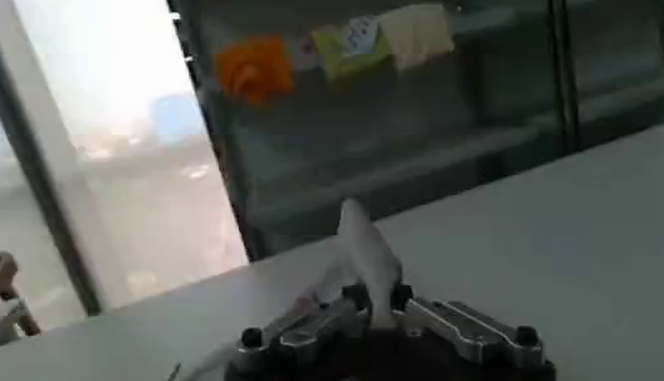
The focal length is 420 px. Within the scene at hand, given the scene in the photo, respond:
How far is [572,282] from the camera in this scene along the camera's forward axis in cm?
35.1

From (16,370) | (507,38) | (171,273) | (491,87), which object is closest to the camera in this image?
(16,370)

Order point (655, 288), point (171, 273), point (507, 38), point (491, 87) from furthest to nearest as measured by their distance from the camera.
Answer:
point (171, 273), point (491, 87), point (507, 38), point (655, 288)

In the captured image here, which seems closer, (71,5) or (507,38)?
(507,38)

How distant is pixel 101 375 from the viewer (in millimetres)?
416

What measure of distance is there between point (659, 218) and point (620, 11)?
172.7 centimetres

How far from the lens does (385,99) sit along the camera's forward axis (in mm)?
1523

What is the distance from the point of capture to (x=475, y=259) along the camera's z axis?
0.436m

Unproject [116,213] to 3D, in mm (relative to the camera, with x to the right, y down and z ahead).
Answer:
(-829, 87, 1630)

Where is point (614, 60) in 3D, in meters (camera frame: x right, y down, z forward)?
(1.212, -0.556, 1.712)

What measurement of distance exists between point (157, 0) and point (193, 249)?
36.69 inches

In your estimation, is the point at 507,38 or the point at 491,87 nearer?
the point at 507,38

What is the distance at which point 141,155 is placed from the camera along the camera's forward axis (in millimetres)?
1590

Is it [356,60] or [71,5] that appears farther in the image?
[71,5]

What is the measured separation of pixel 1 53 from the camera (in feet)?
4.884

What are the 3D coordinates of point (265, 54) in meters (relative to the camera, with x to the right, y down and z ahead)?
(-0.165, -0.342, 1.054)

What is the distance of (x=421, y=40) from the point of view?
113.2 cm

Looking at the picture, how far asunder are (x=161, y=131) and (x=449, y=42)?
42.35 inches

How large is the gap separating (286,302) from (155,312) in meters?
0.183

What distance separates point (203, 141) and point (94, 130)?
1.271 ft

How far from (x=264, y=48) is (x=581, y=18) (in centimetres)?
137.7

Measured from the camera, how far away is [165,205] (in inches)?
64.41

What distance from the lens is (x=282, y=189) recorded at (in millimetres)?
1300
